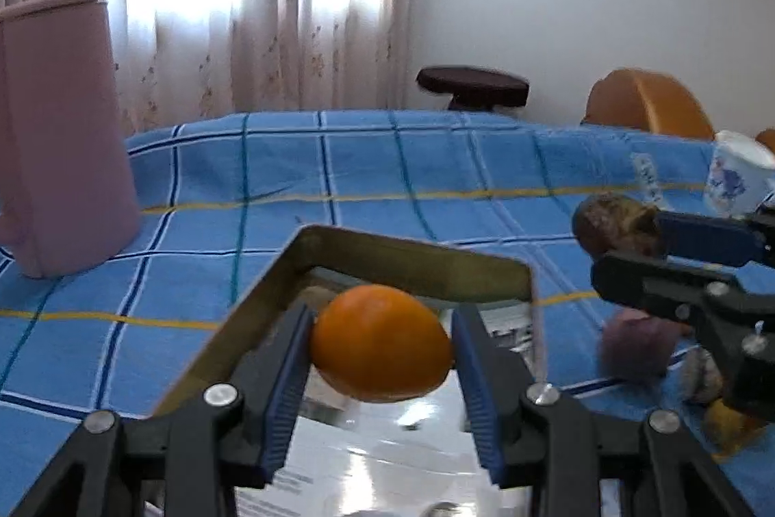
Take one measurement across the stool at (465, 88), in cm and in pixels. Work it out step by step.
Physical size ≈ 57.3 cm
Endpoints: (418, 86), (529, 92)
Size in pixels = √((529 - 418)² + (92 - 86)²) = 111 px
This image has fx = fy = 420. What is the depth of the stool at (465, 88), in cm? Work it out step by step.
Distance = focal length × physical size / size in pixels = 420 × 57.3 / 111 = 216.8 cm
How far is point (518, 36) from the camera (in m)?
2.29
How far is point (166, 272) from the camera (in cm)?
27.7
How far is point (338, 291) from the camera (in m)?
0.27
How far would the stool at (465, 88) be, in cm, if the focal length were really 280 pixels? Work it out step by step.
Distance = focal length × physical size / size in pixels = 280 × 57.3 / 111 = 144.5 cm
